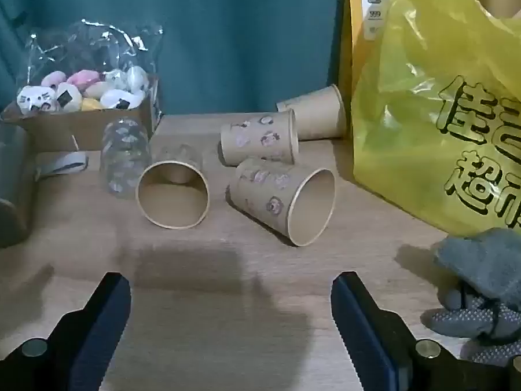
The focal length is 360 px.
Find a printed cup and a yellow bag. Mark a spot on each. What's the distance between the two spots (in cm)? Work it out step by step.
Printed cup: at (292, 198), depth ≈ 28.9 cm
Yellow bag: at (481, 120), depth ≈ 28.3 cm
Gap in the image plane ≈ 20.8 cm
Depth gap = 28.9 − 28.3 = 0.6 cm
Distance = √(gap in the image plane² + depth gap²) = √(20.8² + 0.6²) = 20.8 cm
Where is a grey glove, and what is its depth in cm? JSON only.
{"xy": [507, 267], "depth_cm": 20.3}
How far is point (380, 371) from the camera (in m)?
0.069
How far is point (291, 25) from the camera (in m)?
0.466
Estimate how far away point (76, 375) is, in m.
0.066
